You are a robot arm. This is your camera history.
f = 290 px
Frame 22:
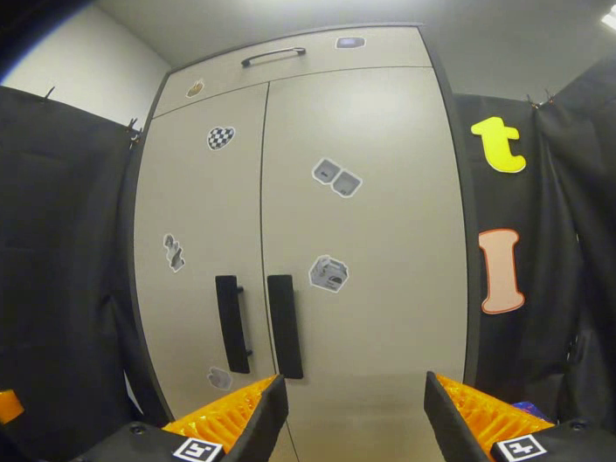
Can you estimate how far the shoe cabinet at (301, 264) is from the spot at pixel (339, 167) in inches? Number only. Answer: 5.7
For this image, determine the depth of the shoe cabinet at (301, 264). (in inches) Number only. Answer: 13.4
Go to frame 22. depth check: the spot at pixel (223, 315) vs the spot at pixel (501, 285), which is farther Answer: spot at pixel (501, 285)
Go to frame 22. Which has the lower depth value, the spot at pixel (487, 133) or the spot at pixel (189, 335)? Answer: spot at pixel (189, 335)
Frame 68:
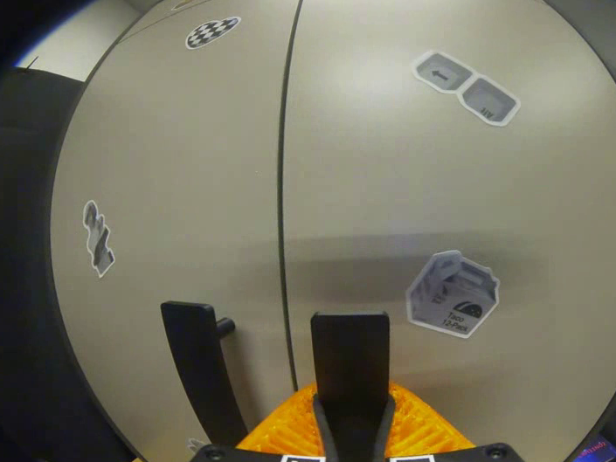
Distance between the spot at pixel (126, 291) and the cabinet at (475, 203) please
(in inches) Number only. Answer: 8.7
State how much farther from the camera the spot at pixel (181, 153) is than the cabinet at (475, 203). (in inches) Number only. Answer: 1.4
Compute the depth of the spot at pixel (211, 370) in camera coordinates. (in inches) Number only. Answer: 4.3
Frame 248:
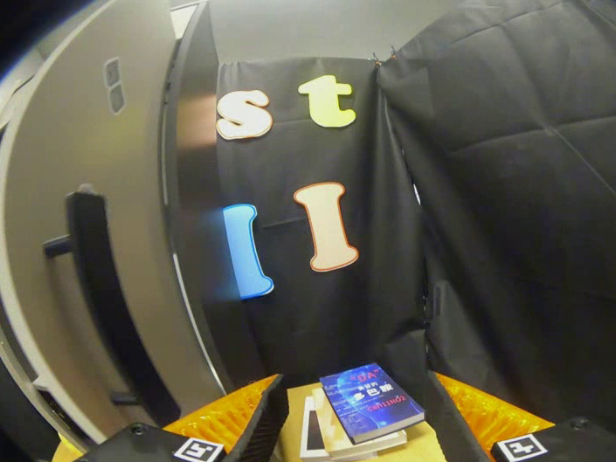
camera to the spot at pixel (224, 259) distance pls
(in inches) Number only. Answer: 21.0
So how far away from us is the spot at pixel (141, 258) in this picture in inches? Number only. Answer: 11.5
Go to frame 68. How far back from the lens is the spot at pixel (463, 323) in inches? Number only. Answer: 4.5
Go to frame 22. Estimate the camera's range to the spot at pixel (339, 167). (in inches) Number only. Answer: 13.4
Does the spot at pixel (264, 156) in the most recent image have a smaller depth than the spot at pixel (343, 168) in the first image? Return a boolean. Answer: false
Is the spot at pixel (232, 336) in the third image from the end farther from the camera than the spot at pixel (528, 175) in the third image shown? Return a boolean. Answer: false
